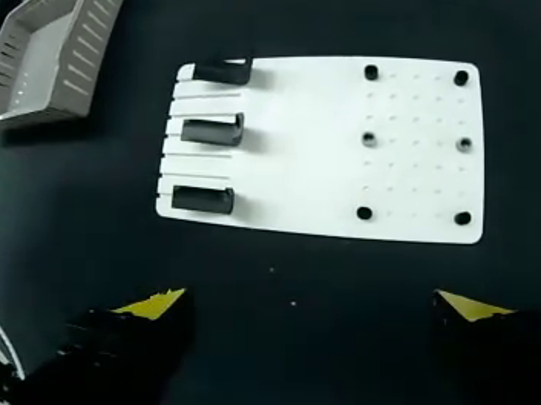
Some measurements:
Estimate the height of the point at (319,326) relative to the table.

0.0 inches.

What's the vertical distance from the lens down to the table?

10.6 inches.

